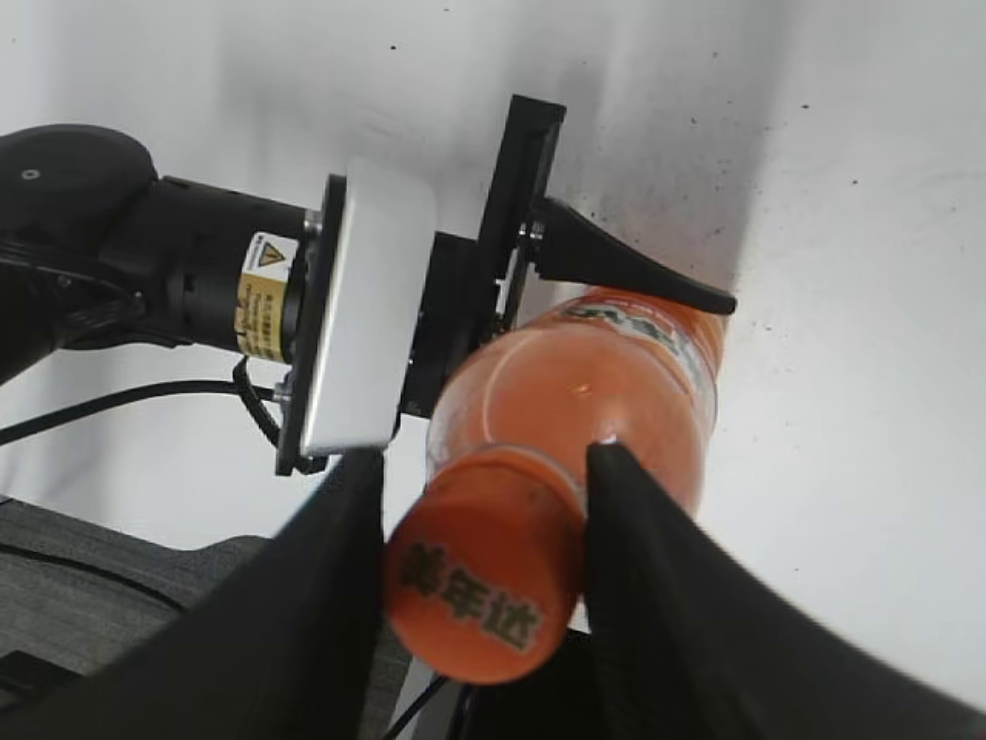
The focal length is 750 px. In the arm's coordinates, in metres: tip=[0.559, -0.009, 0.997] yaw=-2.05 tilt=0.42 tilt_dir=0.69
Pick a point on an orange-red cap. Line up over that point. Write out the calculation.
Orange-red cap: pixel (482, 580)
Where the gripper would land: (488, 501)
Gap right in the image: about 0.005 m
Gap up in the image: about -0.004 m
Image right, in the arm's axes = (cos(yaw), sin(yaw)) = (cos(-2.05), sin(-2.05)) = (-0.461, -0.887)
Image up, in the arm's axes = (-sin(yaw), cos(yaw)) = (0.887, -0.461)
Move = gap right * image right + gap up * image up = 0.005 * (-0.461, -0.887) + (-0.004) * (0.887, -0.461) = (-0.006, -0.003) m
New position = tip + move = (0.559, -0.009) + (-0.006, -0.003) = (0.553, -0.012) m
Distance to move = sqrt((-0.006)^2 + (-0.003)^2) = 0.007 m
Lined up to begin with (within 0.02 m)? 0.007 < 0.02, so yes
